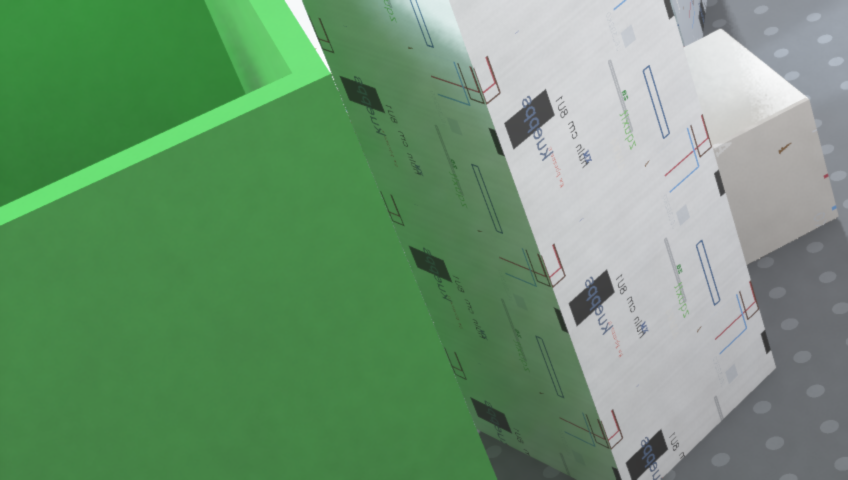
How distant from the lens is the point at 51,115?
0.770m

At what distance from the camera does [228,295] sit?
48.1cm

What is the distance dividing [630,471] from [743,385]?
5.2 cm

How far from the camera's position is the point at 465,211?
602mm

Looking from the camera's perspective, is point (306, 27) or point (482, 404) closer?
point (482, 404)

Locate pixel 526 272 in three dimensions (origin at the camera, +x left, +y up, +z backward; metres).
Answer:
(-0.029, -0.009, -0.597)

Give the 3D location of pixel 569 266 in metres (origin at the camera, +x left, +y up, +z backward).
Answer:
(-0.041, -0.007, -0.593)

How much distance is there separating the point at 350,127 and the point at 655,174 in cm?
16.1

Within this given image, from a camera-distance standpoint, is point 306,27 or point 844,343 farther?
point 306,27

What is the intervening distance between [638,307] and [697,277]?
2.5 cm

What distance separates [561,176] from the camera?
22.88 inches

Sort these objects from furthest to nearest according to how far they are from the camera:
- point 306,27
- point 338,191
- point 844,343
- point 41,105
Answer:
1. point 306,27
2. point 41,105
3. point 844,343
4. point 338,191

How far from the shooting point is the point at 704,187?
62.3 centimetres

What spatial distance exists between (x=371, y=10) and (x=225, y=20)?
0.377ft

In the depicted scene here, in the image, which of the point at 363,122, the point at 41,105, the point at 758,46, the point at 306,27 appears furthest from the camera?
the point at 306,27

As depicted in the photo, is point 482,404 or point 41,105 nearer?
point 482,404

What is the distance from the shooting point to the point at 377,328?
0.498 m

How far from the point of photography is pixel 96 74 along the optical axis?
0.767m

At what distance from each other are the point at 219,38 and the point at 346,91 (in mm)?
176

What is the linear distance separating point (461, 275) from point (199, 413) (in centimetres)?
15.2

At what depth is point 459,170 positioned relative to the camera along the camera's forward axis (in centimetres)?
58.9

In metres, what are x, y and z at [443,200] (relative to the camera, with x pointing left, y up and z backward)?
(-0.006, 0.011, -0.608)

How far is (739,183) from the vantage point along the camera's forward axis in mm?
698
